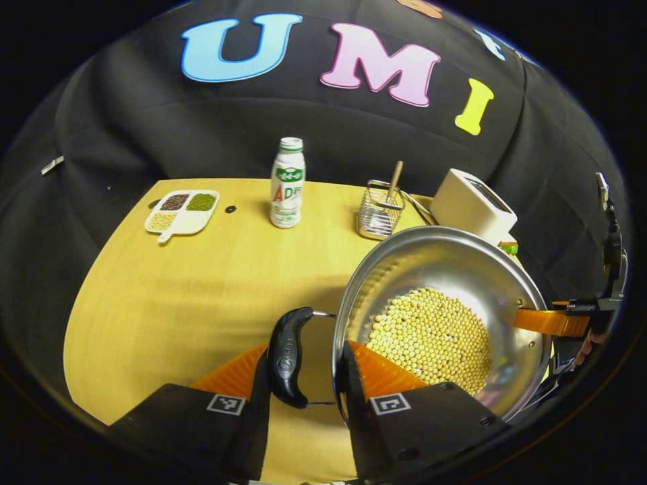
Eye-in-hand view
What's the drink bottle's width? (in millimetres) Roughly is fine.
=> Approximately 60 mm
Which is the far one, the drink bottle or the steel pot?
=> The drink bottle
what is distance between the divided dish near (181, 211) and the drink bottle near (287, 186)
(in millimetres) Roughly is fine.
=> Approximately 261 mm
